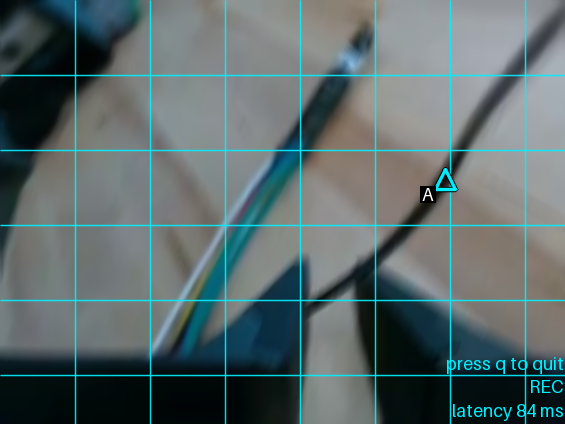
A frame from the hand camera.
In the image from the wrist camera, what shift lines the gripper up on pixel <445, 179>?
Right by 4.1 centimeters and up by 1.9 centimeters.
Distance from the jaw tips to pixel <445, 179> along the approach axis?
3.5 centimeters.
